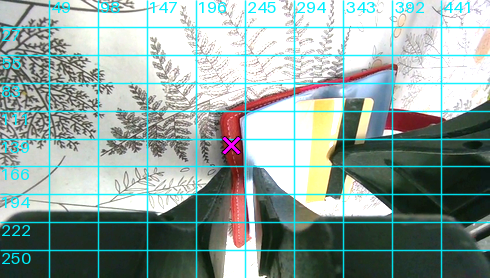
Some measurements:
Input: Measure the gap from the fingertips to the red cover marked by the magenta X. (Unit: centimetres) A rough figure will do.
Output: 2 cm
